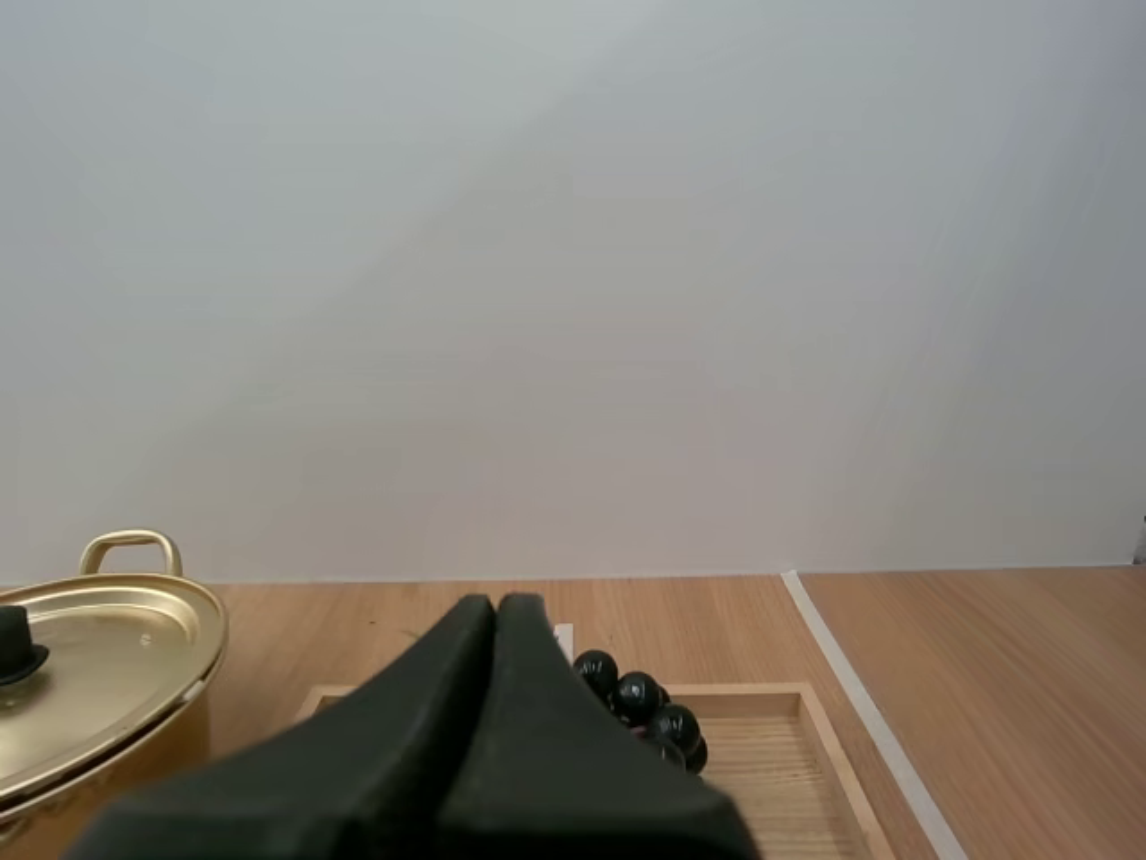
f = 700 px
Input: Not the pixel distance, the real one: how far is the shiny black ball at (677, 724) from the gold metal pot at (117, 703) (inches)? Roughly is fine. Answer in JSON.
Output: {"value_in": 9}
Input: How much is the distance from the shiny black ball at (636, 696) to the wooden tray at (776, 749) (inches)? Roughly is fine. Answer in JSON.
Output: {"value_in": 4}
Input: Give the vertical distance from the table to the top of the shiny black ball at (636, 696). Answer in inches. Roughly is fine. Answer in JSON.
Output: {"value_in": 3}
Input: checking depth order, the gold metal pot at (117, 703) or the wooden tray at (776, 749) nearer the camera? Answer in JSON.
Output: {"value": "gold metal pot"}
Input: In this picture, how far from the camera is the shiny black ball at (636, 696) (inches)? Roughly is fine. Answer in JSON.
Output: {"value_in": 11}
